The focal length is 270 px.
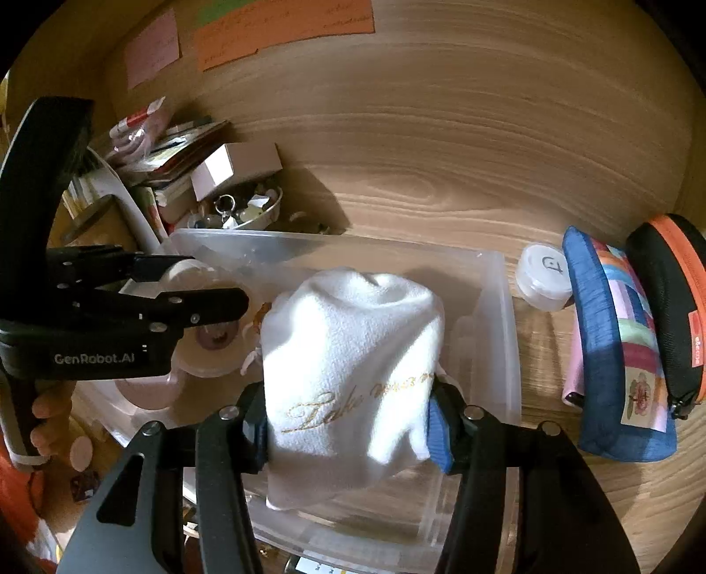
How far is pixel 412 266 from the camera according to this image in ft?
0.53

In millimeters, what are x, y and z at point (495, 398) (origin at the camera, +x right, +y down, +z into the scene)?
(65, 46, 102)

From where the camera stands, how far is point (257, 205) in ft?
0.79

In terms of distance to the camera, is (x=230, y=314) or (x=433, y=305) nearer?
(x=433, y=305)

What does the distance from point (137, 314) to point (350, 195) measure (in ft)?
0.75

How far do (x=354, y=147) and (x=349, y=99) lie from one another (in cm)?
4.8

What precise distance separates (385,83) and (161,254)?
233 mm

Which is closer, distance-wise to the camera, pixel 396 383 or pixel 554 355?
pixel 396 383

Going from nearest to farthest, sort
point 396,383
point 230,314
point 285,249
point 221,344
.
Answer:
point 396,383, point 230,314, point 221,344, point 285,249

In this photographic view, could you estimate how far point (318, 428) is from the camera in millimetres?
83

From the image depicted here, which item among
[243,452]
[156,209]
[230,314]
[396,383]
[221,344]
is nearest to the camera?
[243,452]

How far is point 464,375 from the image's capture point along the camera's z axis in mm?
157

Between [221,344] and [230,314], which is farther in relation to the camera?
[221,344]

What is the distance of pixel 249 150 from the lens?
22.3cm

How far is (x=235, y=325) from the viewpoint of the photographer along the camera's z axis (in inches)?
6.27

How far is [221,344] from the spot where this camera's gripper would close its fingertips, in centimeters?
8.4

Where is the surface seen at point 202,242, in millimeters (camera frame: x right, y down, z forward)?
(-118, -42, 196)

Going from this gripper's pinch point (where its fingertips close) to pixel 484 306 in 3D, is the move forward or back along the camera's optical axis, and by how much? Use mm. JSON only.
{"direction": "forward", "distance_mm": 22}

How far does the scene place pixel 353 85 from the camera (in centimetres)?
18.3

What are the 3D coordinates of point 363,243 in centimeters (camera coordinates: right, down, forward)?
(0.9, -3.0, 15.8)

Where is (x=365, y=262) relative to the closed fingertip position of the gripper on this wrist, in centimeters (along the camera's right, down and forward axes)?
(0.9, -5.7, 3.8)

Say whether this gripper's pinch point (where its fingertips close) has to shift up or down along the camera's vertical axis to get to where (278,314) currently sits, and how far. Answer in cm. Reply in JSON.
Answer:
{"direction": "up", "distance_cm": 2.9}

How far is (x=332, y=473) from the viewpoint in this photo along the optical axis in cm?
8.3

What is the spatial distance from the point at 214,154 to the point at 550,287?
0.32 m

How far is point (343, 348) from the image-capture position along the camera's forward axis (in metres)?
0.09

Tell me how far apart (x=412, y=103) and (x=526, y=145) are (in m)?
0.10

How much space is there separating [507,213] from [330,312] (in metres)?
0.21
